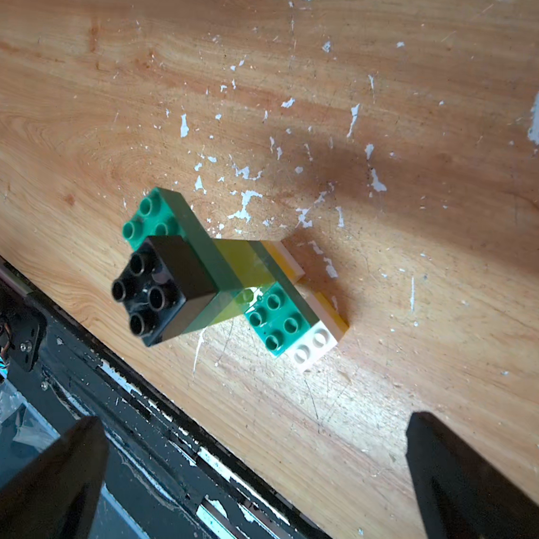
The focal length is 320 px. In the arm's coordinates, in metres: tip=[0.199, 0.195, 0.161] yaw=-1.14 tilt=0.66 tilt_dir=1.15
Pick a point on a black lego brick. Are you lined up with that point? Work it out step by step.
Black lego brick: pixel (166, 289)
Where the gripper would land if lowered straight down: (343, 339)
Gap right in the picture ≈ -0.043 m
Gap up in the picture ≈ 0.036 m
Picture right, in the arm's axes = (cos(yaw), sin(yaw)) = (cos(-1.14), sin(-1.14)) = (0.418, -0.909)
Picture up, in the arm's axes = (-sin(yaw), cos(yaw)) = (0.909, 0.418)
Move = gap right × picture right + gap up × picture up = -0.043 × (0.418, -0.909) + 0.036 × (0.909, 0.418) = (0.015, 0.054) m
Target = tip + move = (0.199, 0.195) + (0.015, 0.054) = (0.214, 0.249) m
Distance to move = √(0.015² + 0.054²) = 0.056 m
Lined up (within 0.02 m)? 0.056 ≥ 0.02, so no
